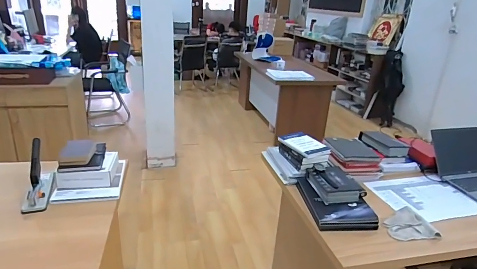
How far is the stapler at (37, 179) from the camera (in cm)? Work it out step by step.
Endpoints: (39, 138), (25, 213)
Physical span ≈ 27.7 cm
Apparent span = √((39 - 25)² + (213 - 138)²) = 76 px
Focal length ≈ 330 px
Depth = focal length · physical span / apparent span = 330 · 27.7 / 76 = 120.3 cm
